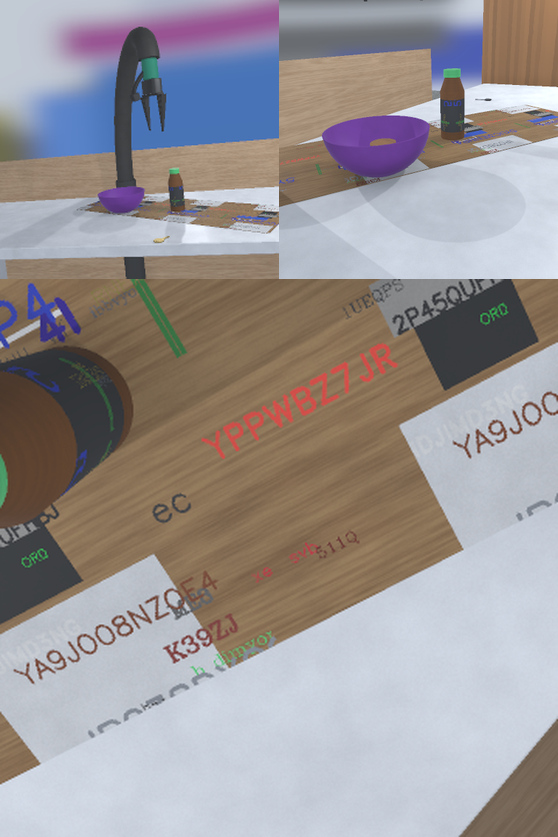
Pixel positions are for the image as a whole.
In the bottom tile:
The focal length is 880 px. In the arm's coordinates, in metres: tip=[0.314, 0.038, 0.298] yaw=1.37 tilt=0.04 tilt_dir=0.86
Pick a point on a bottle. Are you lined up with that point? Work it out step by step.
Bottle: pixel (12, 439)
Spot straight below the gripper: (329, 407)
Error right in the picture ≈ -0.080 m
Error up in the picture ≈ 0.008 m, ignoring height (the point only appears below the landing spot because of the viewpoint)
Picture right, in the arm's axes = (cos(yaw), sin(yaw)) = (cos(1.37), sin(1.37)) = (0.199, 0.980)
Picture up, in the arm's axes = (-sin(yaw), cos(yaw)) = (-0.980, 0.199)
Move = error right × picture right + error up × picture up = -0.080 × (0.199, 0.980) + 0.008 × (-0.980, 0.199) = (-0.024, -0.077) m
Goal = tip + move = (0.314, 0.038) + (-0.024, -0.077) = (0.290, -0.039) m
Distance to move = √((-0.024)² + (-0.077)²) = 0.081 m
Lined up (within 0.02 m)? 0.081 ≥ 0.02, so no
